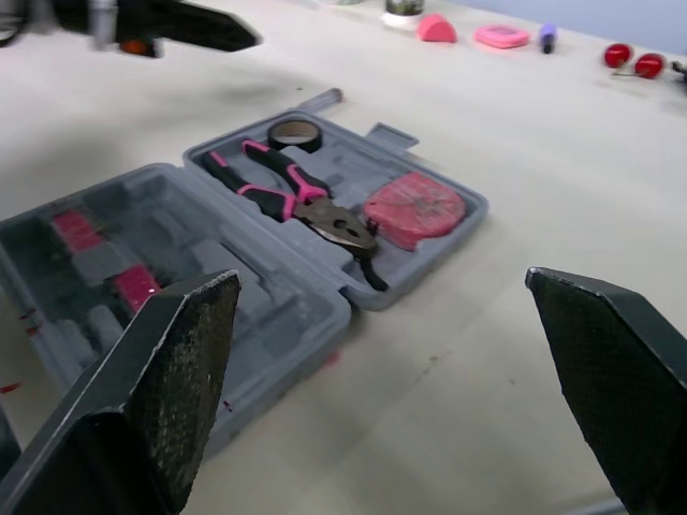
depth check: point (x=219, y=289) vs point (x=390, y=188), which is farther
Answer: point (x=390, y=188)
depth check: point (x=482, y=30) vs point (x=256, y=423), which is farther
Answer: point (x=482, y=30)
depth check: point (x=355, y=321) vs point (x=319, y=93), which is farther
Answer: point (x=319, y=93)
How far does point (x=205, y=433) lie from the point of view of this shot in inches?
Answer: 3.1 inches
Say how far point (x=390, y=188) is from point (x=219, y=289). Give it in inches.
Answer: 7.9 inches
